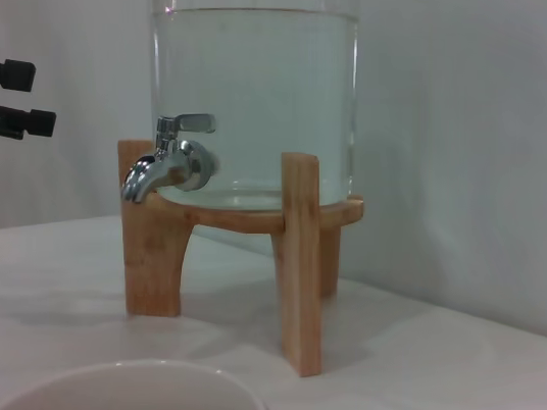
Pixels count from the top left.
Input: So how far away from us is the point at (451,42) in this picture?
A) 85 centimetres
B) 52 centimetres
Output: B
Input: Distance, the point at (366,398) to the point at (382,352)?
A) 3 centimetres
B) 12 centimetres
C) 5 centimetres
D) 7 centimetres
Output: D
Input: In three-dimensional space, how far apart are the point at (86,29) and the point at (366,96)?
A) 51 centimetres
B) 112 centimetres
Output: A
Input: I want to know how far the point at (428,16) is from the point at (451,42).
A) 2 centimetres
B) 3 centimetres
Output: B
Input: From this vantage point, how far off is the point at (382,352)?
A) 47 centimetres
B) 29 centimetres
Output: A
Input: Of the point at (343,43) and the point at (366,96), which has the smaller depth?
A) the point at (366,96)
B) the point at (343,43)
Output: B
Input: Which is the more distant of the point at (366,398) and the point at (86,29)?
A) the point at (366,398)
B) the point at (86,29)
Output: B
